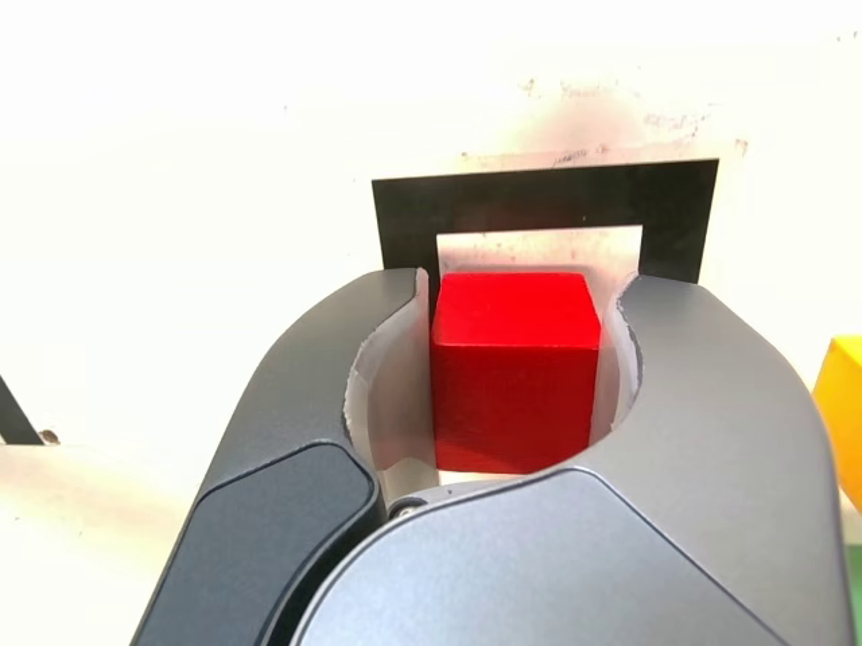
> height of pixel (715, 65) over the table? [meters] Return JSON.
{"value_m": 0.000}
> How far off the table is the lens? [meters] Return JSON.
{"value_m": 0.154}
